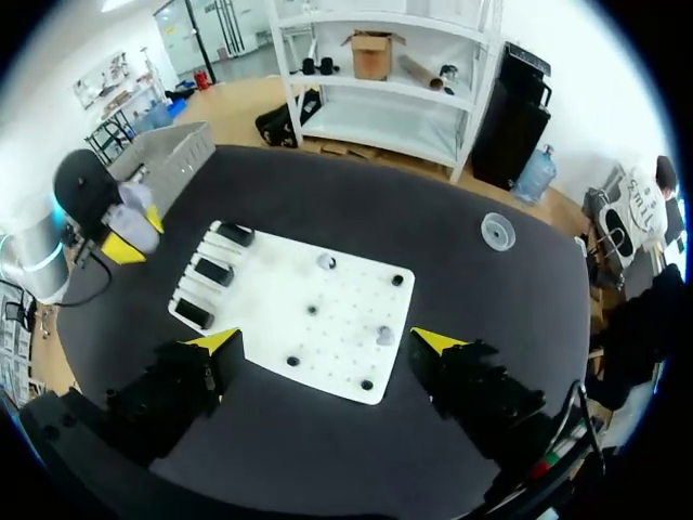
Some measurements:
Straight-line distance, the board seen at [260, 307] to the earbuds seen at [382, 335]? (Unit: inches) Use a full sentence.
The earbuds seen at [382, 335] lie at a distance from the board seen at [260, 307] of about 5.6 inches.
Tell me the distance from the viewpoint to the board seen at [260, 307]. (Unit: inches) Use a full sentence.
The distance from the camera to the board seen at [260, 307] is 10.0 inches.
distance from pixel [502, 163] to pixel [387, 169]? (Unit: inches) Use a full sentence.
The vector from pixel [502, 163] to pixel [387, 169] has a length of 52.7 inches.
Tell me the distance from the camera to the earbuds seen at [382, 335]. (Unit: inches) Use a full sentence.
In this image, the depth of the earbuds seen at [382, 335] is roughly 8.0 inches.
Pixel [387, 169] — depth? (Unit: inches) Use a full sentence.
From where the picture was taken, pixel [387, 169] is about 14.1 inches away.
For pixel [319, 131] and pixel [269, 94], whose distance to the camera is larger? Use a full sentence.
When pixel [319, 131] and pixel [269, 94] are compared by camera distance, the farther is pixel [269, 94].
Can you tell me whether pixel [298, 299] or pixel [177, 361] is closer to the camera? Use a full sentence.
Of pixel [177, 361] and pixel [298, 299], the one nearer the lens is pixel [177, 361].
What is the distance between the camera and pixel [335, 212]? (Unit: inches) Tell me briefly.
Pixel [335, 212] appears at a camera distance of 12.6 inches.
